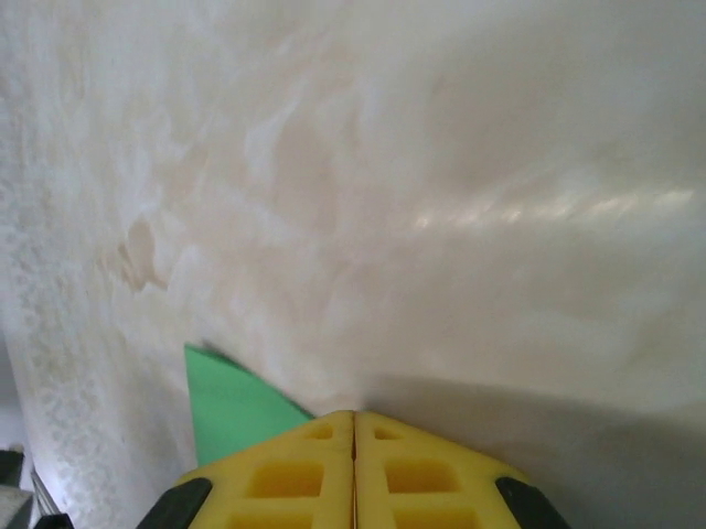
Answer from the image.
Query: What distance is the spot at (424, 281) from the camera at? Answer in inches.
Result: 3.0
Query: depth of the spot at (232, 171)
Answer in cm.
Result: 11.3
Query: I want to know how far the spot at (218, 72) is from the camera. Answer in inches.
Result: 4.3
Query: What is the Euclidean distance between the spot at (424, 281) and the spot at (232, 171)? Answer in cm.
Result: 6.3
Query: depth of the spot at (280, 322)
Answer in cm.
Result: 11.0
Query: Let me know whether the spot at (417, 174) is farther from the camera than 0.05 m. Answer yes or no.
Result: Yes.
